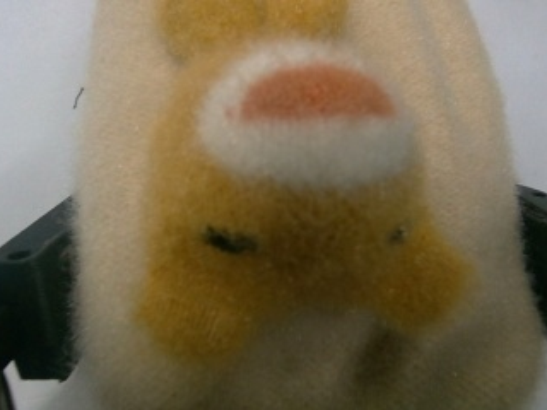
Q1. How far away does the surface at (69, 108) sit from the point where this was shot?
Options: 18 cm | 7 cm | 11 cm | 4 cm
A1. 11 cm

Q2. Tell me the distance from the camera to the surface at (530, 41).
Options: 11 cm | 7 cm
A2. 11 cm

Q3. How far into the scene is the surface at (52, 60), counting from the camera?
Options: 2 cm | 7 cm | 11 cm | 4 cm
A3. 11 cm

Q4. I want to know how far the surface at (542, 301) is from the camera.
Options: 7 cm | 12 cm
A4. 7 cm

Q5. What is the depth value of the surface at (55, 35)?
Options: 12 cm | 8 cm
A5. 12 cm

